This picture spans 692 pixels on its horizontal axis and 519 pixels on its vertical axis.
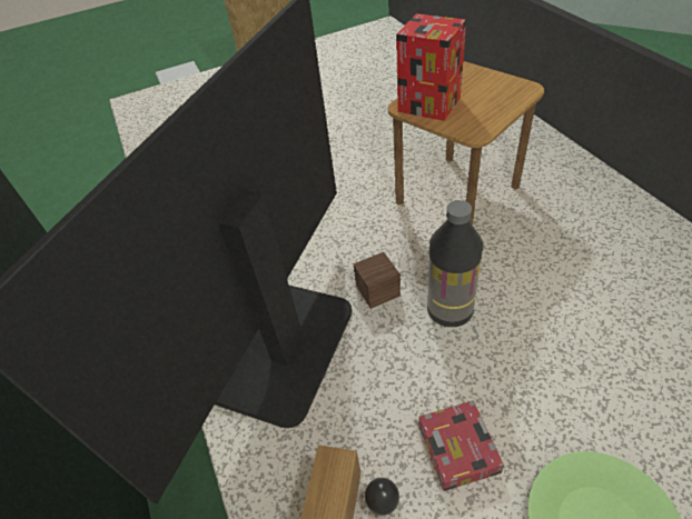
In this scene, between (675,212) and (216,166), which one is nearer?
(216,166)

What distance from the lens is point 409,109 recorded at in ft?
2.532

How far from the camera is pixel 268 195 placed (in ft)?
2.030

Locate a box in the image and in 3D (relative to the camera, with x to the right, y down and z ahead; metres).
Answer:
(460, 446), at (0.135, 0.221, 0.598)

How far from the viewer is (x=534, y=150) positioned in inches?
39.59

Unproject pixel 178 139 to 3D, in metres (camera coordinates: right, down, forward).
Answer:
(-0.146, -0.105, 0.444)

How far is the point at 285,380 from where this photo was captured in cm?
69.9

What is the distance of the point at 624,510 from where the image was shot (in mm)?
555

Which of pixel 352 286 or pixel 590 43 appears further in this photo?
pixel 590 43

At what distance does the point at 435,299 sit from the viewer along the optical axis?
71.4 cm

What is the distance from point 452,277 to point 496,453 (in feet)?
0.717

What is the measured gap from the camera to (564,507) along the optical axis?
0.563 m

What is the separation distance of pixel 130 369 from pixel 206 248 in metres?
0.138

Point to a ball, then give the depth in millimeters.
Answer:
(382,496), 557 millimeters

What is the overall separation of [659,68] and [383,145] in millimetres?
499

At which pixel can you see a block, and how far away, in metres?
(377, 279), 0.750 metres

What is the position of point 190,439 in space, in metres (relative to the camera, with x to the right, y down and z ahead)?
(-0.172, 0.200, 0.564)

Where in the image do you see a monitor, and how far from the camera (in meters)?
(187, 270), 0.495 meters

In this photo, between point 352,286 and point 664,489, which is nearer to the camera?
point 664,489

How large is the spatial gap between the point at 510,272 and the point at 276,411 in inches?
16.39

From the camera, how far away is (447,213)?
0.619 m
